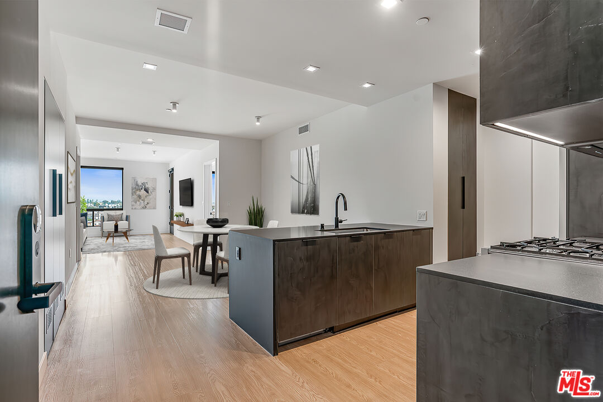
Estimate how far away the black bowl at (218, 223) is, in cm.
491.4
